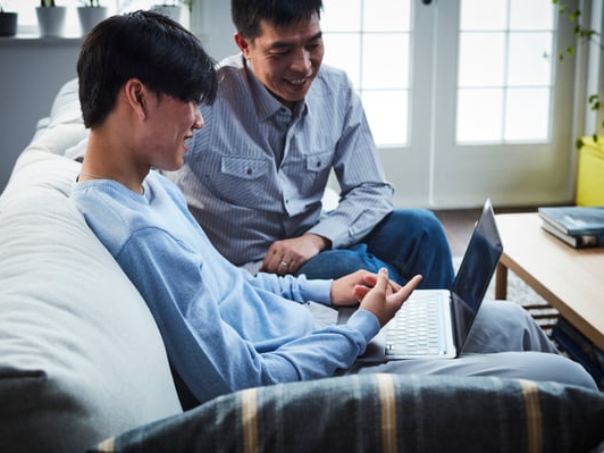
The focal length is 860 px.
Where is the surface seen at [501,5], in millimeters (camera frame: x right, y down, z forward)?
(963, -1070, 4175)

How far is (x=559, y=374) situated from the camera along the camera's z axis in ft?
4.45

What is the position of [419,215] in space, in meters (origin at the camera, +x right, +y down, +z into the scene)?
(0.30, -0.03, 2.19)

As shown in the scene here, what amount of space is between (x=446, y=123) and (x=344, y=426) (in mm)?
3692

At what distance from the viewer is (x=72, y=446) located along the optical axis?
2.36 feet

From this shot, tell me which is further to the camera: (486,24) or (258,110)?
(486,24)

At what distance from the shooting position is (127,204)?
1.26 meters

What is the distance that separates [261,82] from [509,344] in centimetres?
89

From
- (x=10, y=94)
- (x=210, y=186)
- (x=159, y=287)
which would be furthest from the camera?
(x=10, y=94)

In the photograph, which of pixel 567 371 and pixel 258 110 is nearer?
pixel 567 371

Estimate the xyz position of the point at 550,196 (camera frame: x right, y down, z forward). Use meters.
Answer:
(1.28, -0.15, 4.47)

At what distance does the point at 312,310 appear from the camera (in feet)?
5.54

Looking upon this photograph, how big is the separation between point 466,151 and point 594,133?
626mm

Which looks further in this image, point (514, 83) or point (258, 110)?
point (514, 83)

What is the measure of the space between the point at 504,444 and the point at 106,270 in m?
0.54

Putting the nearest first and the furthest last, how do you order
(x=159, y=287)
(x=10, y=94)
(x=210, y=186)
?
1. (x=159, y=287)
2. (x=210, y=186)
3. (x=10, y=94)

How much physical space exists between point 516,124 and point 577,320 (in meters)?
2.54

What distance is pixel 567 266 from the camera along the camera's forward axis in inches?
89.5

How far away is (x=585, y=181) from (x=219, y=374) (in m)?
3.42

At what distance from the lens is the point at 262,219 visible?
7.03ft

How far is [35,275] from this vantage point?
3.03 ft

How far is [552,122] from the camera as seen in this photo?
172 inches

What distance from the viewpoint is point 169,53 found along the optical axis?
1.27 meters
